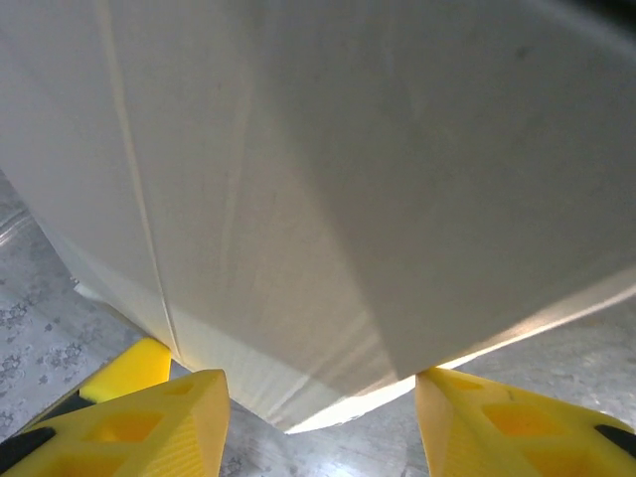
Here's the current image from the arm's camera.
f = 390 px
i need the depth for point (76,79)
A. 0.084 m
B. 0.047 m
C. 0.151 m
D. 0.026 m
A

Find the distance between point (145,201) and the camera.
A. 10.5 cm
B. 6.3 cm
A

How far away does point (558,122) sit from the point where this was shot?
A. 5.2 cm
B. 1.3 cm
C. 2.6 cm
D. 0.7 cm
A

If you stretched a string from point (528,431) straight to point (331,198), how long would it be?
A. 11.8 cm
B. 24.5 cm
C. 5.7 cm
C

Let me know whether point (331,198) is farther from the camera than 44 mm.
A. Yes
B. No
A

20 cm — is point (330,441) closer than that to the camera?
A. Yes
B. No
B

